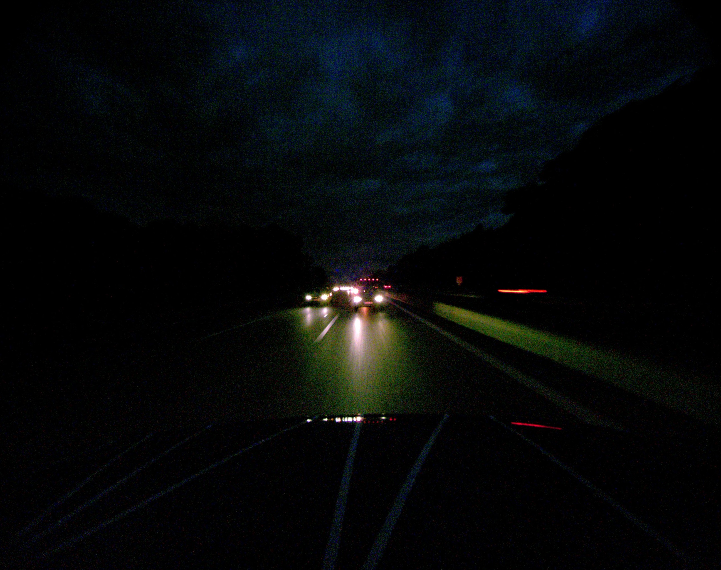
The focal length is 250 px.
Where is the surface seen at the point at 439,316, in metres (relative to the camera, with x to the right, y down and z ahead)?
(3.52, 1.28, 11.48)

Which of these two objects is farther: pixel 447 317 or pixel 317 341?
pixel 447 317

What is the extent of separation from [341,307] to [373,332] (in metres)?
10.3

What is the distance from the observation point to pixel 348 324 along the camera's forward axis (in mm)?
10720

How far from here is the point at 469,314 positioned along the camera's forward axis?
850 cm

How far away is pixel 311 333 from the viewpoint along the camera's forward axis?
29.8 feet

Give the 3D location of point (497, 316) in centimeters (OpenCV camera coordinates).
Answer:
(363, 76, 676)

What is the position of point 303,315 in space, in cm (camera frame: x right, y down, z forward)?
(-335, 160, 1451)

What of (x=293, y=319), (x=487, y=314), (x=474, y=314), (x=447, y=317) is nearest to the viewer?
(x=487, y=314)

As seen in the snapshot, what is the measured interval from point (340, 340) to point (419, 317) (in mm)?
5488

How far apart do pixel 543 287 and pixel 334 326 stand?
42.9 ft

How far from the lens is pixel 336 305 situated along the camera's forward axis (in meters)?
21.1

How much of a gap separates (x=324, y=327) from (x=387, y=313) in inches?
195

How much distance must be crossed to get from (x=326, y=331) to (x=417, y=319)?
4387mm

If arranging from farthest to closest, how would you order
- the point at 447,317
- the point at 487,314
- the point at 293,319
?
the point at 293,319
the point at 447,317
the point at 487,314

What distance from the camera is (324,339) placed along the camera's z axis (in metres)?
7.84

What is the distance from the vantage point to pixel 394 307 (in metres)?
17.5

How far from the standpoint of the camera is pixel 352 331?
928 cm

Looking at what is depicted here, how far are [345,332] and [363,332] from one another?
0.67 m

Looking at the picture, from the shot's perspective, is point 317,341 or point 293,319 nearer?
point 317,341

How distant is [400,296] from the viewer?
2463 centimetres

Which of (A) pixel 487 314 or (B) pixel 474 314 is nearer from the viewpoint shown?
(A) pixel 487 314

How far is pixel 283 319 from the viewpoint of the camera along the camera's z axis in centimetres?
1324
